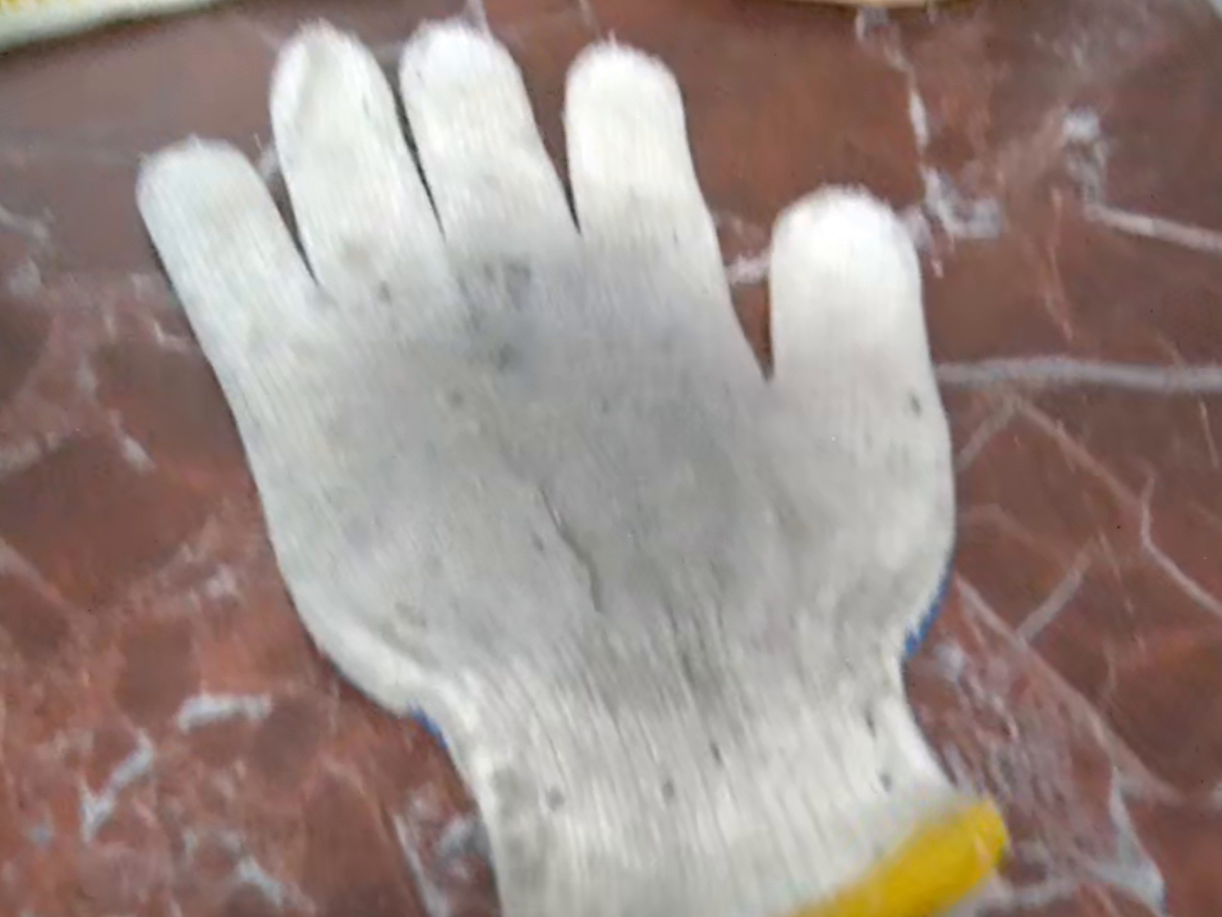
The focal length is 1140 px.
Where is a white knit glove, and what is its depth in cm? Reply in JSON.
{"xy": [579, 532], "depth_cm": 20.0}
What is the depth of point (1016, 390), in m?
0.239
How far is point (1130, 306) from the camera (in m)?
0.257
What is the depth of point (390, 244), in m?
0.243
